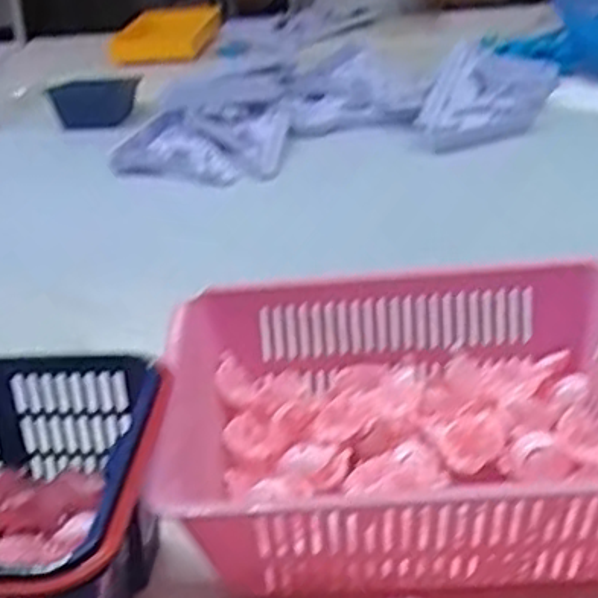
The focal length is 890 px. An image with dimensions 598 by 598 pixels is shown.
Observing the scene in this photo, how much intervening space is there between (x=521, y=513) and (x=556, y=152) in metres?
0.737

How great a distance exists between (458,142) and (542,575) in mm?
686

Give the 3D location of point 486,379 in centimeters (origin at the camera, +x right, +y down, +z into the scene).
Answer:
(11.5, 5.1, 55.8)

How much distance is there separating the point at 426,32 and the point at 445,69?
1.713ft

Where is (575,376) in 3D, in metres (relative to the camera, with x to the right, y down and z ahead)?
(0.166, 0.048, 0.547)

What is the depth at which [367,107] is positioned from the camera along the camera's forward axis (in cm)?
110.4

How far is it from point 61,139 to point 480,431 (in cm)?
101.6

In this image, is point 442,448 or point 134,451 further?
point 442,448

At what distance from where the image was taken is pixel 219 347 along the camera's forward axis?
0.557 meters

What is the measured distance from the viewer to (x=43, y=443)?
1.590ft

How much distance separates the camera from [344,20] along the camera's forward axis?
1.608 metres

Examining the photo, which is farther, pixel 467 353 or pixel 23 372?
pixel 467 353

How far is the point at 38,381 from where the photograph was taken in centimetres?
46.9

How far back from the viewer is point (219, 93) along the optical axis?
3.850 ft

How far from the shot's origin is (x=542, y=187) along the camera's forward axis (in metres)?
1.069

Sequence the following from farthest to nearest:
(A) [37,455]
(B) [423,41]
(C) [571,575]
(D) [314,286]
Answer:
(B) [423,41] → (D) [314,286] → (A) [37,455] → (C) [571,575]

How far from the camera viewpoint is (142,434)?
1.320ft

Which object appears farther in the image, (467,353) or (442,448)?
(467,353)

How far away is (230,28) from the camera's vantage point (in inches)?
61.32

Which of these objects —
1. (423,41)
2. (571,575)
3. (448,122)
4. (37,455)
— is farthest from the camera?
(423,41)

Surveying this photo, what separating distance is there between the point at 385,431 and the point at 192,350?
125 mm

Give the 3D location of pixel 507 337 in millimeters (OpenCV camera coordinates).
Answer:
(129, 24, 563)

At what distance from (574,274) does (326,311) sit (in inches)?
5.93
